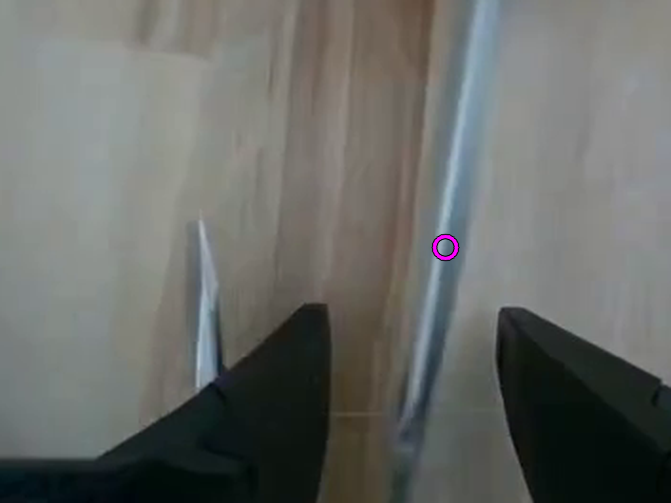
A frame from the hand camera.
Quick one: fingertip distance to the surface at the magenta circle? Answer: about 0.8 in
